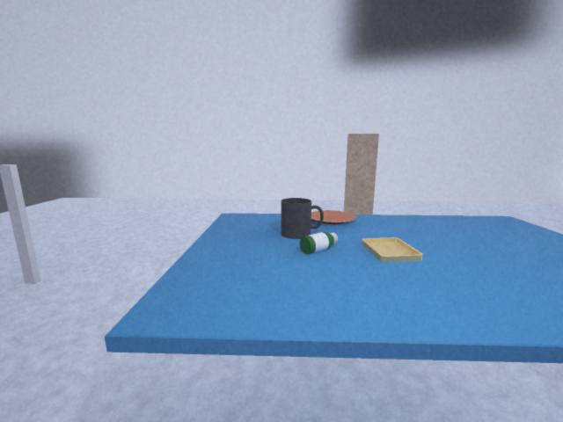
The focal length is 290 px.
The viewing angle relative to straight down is 76°.
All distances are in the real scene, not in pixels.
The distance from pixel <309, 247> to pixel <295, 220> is 13.3cm.
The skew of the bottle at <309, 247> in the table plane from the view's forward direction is 54°.
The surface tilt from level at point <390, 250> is 0°.
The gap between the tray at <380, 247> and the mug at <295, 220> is 12.6cm.
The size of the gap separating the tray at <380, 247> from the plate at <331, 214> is 15.8cm.
